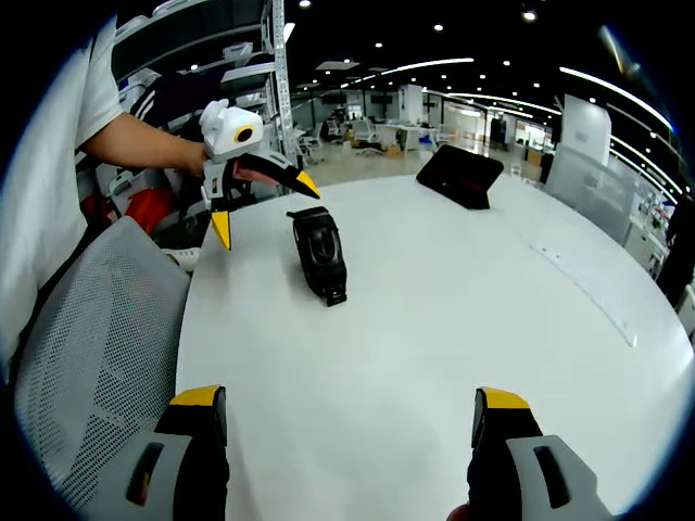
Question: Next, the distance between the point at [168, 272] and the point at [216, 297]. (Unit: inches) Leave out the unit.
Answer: 4.2

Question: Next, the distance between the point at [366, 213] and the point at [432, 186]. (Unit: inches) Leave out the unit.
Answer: 9.4

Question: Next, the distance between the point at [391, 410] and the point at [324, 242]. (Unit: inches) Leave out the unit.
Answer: 6.7

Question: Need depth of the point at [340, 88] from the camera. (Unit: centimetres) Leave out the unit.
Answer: 426.5

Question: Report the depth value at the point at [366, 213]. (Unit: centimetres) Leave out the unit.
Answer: 42.6

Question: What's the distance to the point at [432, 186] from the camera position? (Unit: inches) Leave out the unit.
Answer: 21.0

